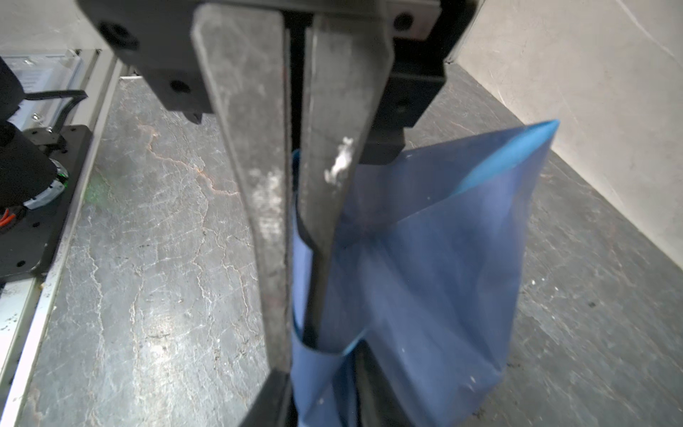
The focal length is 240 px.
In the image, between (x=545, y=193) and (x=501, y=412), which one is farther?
(x=545, y=193)

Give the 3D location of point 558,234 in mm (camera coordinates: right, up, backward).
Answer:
(311, -26, -323)

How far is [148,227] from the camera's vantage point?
0.852 ft

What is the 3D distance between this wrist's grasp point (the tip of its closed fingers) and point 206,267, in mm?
195

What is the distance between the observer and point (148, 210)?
0.270m

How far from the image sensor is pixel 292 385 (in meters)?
0.068

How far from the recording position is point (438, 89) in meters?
0.083

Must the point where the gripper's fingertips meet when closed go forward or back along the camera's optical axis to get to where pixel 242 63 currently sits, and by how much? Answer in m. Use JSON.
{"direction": "back", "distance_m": 0.041}

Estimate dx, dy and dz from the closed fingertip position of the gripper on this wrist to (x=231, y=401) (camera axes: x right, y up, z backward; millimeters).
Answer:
(-78, -88, -94)

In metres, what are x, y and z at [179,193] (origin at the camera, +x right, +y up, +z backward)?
(-0.180, 0.023, -0.288)

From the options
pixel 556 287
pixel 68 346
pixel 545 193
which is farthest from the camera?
pixel 545 193

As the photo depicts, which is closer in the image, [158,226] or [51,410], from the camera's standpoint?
[51,410]

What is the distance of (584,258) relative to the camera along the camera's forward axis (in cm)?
30.6

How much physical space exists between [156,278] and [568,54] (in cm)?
69.5

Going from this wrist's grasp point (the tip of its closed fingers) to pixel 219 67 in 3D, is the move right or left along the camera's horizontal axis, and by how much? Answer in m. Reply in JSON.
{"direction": "left", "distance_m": 0.025}

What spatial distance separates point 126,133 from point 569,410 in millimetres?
575

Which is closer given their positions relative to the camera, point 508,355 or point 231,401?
point 231,401

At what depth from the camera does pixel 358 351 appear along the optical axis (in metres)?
0.083

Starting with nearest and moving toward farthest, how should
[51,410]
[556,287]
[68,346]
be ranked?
1. [51,410]
2. [68,346]
3. [556,287]

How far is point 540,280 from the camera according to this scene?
0.281 meters

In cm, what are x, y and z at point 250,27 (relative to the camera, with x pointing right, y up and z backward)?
(-1.8, 3.9, -5.3)

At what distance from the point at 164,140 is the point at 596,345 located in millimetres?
558

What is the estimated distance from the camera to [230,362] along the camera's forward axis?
0.203m

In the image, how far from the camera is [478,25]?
560 mm

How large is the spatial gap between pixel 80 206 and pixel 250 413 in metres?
0.329

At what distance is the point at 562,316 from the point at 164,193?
1.539 feet

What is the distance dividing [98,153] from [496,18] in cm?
76.9
